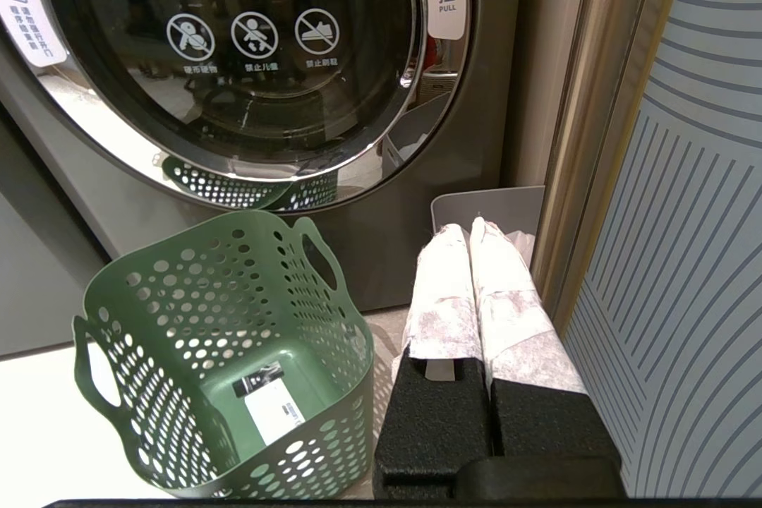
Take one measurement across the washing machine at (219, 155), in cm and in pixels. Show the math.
Actual span ≈ 66.7 cm
Edge pixels: (40, 155), (499, 155)
Apparent span = 499 - 40 = 459 px
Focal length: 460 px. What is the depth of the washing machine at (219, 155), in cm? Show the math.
Depth = focal length × actual span / apparent span = 460 × 66.7 / 459 = 66.8 cm
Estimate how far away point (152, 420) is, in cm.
55.4
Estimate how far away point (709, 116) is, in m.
0.242
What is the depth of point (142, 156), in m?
0.620
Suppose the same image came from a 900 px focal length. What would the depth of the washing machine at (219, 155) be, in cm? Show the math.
Depth = focal length × actual span / apparent span = 900 × 66.7 / 459 = 130.8 cm
